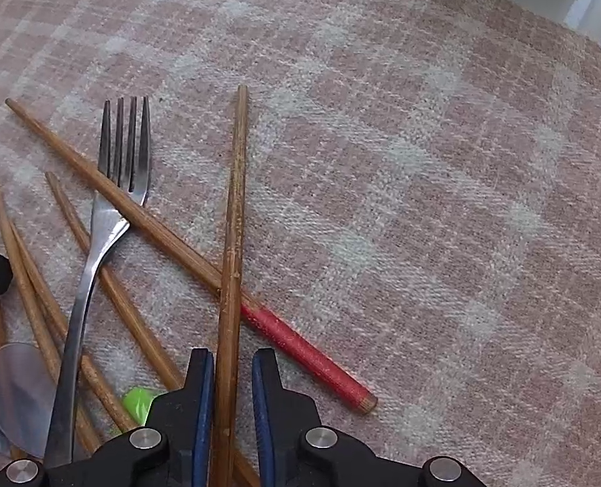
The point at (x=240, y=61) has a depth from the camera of 15.4 centimetres.
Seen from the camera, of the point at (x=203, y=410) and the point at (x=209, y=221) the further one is the point at (x=209, y=221).
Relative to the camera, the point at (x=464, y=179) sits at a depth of 13.4 centimetres.
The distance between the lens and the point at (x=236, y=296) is 12.6 centimetres.
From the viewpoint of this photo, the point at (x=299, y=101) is 14.6 centimetres away.
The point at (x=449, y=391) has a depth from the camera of 11.8 centimetres.
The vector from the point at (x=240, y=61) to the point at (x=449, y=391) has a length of 14.7 centimetres.
